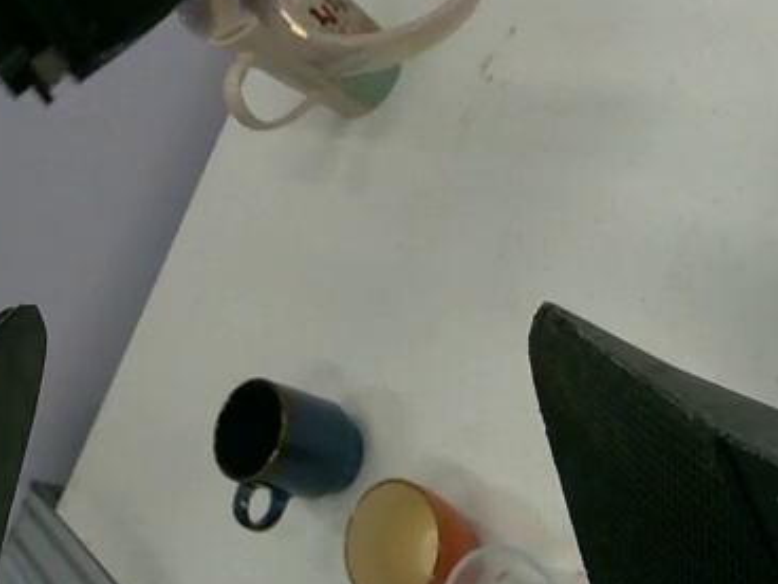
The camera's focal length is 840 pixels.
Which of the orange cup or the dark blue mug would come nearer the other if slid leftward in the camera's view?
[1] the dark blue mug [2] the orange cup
2
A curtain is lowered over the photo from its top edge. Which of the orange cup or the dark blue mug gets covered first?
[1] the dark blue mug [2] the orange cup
1
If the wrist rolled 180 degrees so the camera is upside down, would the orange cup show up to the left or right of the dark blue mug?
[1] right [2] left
2
